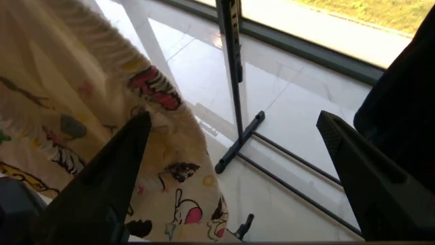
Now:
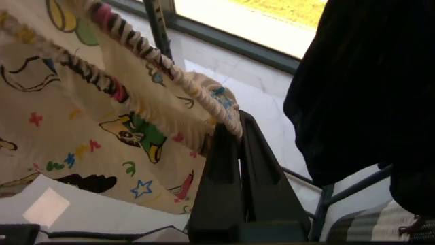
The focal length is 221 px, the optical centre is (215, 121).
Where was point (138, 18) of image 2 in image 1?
[204, 21]
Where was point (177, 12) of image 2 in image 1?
[242, 15]
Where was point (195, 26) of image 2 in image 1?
[260, 29]
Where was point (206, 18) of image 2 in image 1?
[272, 21]
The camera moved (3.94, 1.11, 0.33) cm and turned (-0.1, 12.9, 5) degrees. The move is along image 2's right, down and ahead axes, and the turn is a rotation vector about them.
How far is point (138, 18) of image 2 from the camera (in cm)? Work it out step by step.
Match in image 1: (204, 21)
Lens distortion: small
Corrected for the turn = (204, 21) rotated by (0.1, -12.9, -5) degrees = (143, 20)
Shift in x = 143 - 138 = 5 px, too small to triangulate
Estimated depth ≈ 132.8 cm
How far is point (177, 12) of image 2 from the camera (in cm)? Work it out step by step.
Match in image 1: (242, 15)
Lens distortion: small
Corrected for the turn = (242, 15) rotated by (0.1, -12.9, -5) degrees = (183, 14)
Shift in x = 183 - 177 = 6 px, too small to triangulate
Estimated depth ≈ 125.6 cm
